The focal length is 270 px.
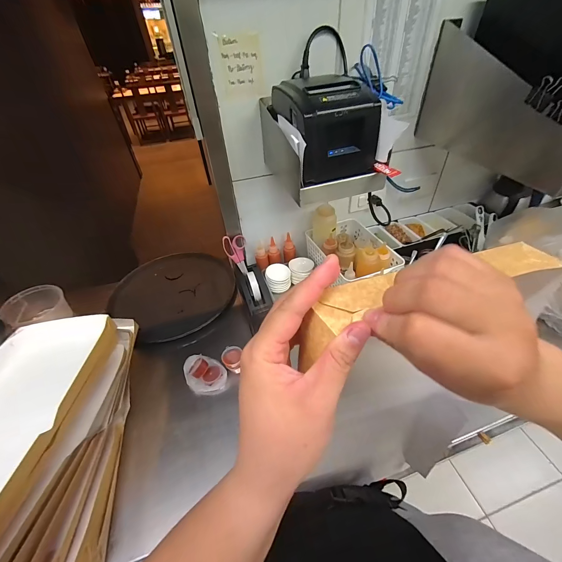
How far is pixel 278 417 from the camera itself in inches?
6.10

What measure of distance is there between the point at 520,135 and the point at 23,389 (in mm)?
1146

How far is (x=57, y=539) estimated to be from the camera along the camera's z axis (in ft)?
1.341

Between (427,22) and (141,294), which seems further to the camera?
(141,294)

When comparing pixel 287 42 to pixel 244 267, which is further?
pixel 244 267

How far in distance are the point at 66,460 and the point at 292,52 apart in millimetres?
861

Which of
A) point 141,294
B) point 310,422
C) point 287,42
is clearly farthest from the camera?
point 141,294

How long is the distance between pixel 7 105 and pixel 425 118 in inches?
59.36

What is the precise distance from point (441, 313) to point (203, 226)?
2.233 metres

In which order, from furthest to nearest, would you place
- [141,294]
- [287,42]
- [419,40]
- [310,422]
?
1. [141,294]
2. [419,40]
3. [287,42]
4. [310,422]

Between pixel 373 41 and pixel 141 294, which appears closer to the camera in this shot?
pixel 373 41

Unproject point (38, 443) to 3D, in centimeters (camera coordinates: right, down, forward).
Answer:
(-35.7, 23.9, 39.9)

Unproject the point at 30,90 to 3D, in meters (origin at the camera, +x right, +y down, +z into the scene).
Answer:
(-1.123, -0.856, 1.216)

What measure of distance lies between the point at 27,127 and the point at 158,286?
3.206 feet

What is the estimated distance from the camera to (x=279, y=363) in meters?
0.177

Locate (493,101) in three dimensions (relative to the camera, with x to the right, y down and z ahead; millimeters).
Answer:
(440, -371, 561)

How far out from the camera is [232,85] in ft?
1.839

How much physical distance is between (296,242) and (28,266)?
3.050 feet

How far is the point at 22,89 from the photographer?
115.8 cm

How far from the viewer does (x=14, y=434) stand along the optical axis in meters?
0.561

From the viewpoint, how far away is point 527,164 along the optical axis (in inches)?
21.05

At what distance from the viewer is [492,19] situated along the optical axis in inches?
22.63

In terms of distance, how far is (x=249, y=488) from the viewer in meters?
0.162
